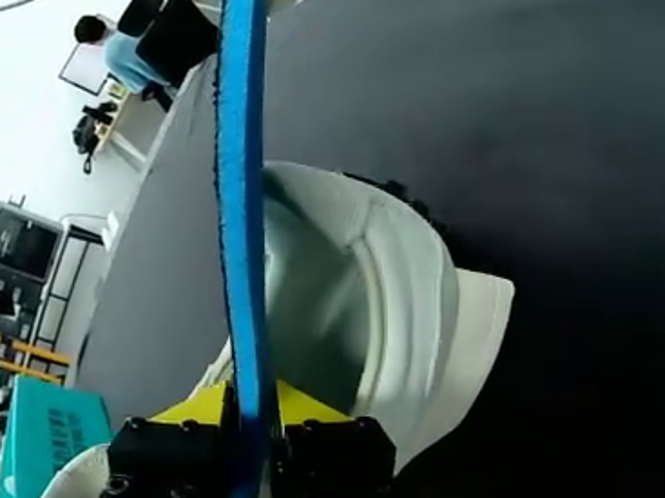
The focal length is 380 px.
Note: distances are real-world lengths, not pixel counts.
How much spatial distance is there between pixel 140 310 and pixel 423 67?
450mm

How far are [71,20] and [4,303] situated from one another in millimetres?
2174

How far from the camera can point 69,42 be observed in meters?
2.068

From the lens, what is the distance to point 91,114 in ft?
6.271

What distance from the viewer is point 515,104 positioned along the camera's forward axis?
0.194 m

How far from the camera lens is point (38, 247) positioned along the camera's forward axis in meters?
1.906

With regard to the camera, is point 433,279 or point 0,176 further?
point 0,176

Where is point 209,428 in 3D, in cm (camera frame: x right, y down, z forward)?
(-2.7, 4.3, 8.0)

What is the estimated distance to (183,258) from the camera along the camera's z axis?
426 millimetres

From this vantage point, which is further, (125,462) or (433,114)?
(433,114)

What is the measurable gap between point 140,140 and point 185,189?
2.108 meters

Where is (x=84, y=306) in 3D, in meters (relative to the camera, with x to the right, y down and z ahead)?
(-1.918, 0.480, 2.524)

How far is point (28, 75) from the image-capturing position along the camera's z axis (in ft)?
6.291

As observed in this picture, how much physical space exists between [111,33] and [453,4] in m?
2.260

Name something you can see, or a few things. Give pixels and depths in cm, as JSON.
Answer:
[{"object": "shoe", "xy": [374, 319], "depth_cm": 11.8}, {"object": "insole", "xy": [247, 156], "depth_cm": 7.2}]

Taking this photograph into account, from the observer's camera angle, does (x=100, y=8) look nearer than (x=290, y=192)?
No

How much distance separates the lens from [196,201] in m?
0.459

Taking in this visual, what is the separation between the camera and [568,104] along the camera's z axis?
0.553 ft
